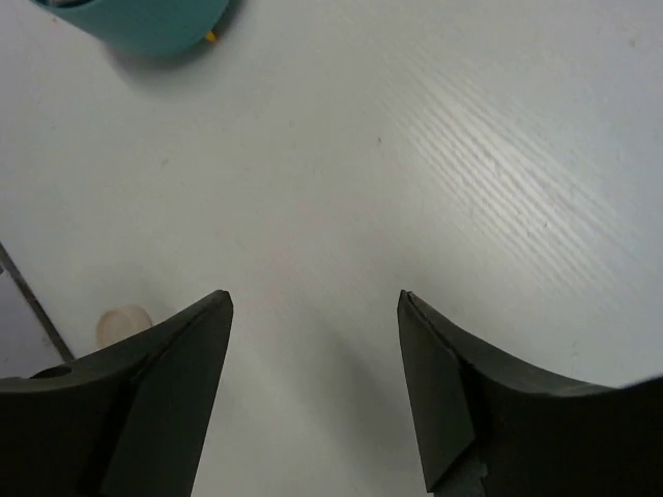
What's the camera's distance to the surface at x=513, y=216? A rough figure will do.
Somewhere near 26 cm.
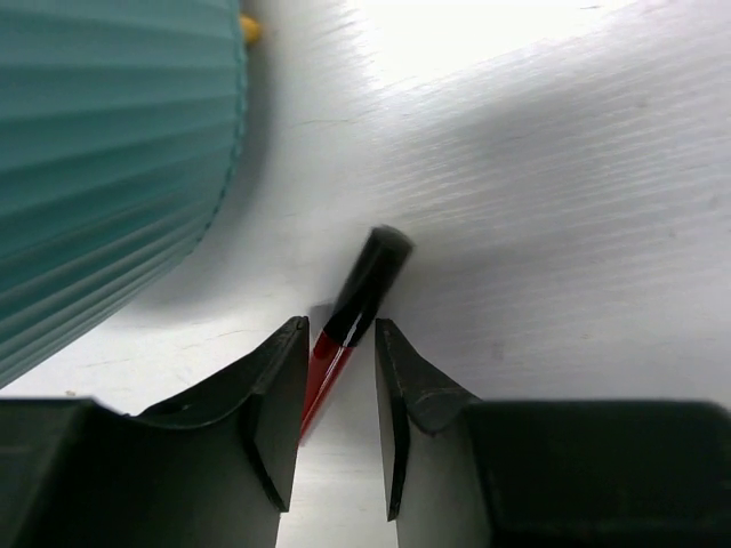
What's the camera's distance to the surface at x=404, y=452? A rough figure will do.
Somewhere near 6 cm.
